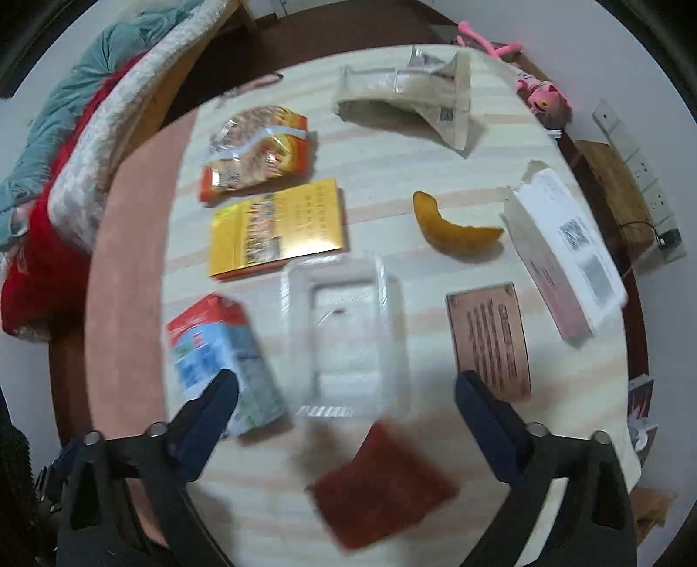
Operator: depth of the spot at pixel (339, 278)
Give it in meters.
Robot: ~0.175 m
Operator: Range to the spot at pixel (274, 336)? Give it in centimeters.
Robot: ~17.7 cm
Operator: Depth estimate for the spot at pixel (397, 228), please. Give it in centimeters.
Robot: ~17.5 cm
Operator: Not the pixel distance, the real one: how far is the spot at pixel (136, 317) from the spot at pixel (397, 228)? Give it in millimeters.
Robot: ~254 mm
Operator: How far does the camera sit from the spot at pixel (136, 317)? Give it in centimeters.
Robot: ~20.9 cm
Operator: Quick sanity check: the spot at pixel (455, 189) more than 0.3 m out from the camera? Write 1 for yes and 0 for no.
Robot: 0
